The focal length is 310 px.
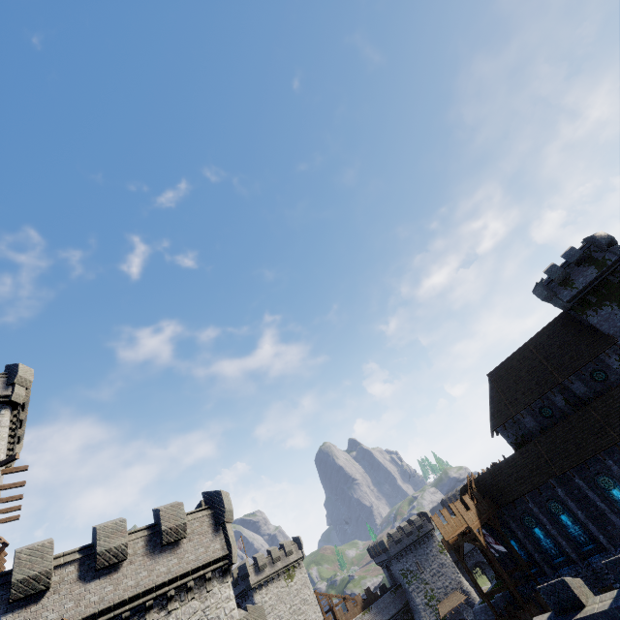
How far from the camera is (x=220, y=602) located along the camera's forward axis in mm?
16766

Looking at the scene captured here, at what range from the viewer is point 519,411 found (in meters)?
34.1

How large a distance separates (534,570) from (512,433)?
1228 cm

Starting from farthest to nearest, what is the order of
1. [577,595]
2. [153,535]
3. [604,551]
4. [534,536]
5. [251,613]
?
[534,536] > [604,551] > [251,613] > [153,535] > [577,595]

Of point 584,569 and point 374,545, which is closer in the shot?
point 584,569

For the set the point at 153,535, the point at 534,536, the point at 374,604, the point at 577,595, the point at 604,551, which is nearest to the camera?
the point at 577,595

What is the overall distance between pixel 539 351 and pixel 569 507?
15262mm

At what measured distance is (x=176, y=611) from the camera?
1563 cm

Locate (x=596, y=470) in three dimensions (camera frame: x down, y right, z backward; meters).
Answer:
(14.16, 25.28, -27.38)

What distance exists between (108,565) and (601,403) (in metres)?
39.1

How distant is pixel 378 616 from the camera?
5012cm

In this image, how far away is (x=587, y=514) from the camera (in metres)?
27.5

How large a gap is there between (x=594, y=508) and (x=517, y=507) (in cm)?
625

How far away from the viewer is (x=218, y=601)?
659 inches

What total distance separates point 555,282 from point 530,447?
57.2 ft

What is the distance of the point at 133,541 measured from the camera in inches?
649

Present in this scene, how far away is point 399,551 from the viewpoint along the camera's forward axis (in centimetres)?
5559

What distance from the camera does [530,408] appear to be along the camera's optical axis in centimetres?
3334

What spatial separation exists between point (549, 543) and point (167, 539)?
34200 mm

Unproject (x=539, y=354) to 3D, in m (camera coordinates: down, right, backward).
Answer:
(5.00, 26.01, -35.19)

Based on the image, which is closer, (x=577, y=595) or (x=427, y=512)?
(x=577, y=595)

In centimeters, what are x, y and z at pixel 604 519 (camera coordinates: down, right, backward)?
(1808, 2534, -2672)

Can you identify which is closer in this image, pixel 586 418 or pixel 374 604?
pixel 586 418
